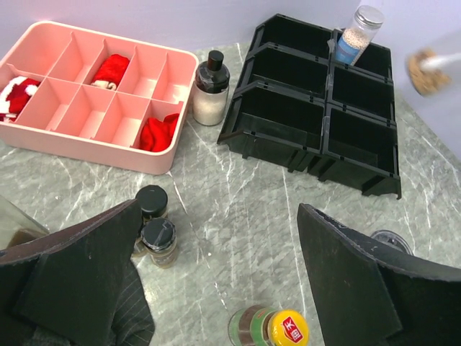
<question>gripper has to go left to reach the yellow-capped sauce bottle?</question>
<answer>No.</answer>
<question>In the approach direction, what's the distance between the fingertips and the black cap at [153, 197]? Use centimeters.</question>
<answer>12</answer>
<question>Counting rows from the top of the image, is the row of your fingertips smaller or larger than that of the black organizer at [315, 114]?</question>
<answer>Larger.</answer>
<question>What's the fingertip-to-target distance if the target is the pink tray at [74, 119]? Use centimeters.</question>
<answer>42</answer>
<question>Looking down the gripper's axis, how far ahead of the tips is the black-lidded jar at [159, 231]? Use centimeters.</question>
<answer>8</answer>
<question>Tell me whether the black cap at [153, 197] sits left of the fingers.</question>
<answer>Yes.</answer>
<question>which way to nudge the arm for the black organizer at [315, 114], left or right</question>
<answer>right</answer>
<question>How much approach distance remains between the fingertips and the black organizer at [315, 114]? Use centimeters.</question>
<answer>35</answer>
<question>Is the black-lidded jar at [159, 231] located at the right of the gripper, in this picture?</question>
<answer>No.</answer>
